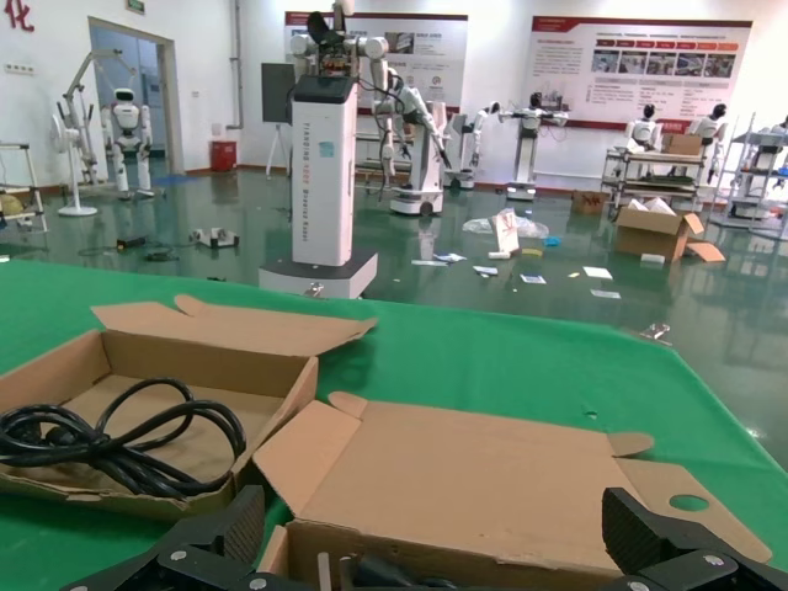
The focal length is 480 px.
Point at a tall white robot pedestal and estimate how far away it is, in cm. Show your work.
Location: (324, 259)
Edges: (316, 283), (342, 77)
Size in the image = √((342 - 316)² + (283 - 77)²) = 208 px
Actual size ≈ 106.9 cm
Depth = focal length · actual size / size in the image = 480 · 106.9 / 208 = 246.7 cm
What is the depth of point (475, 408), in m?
0.515
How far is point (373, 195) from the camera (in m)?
6.510
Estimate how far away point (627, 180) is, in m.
5.808
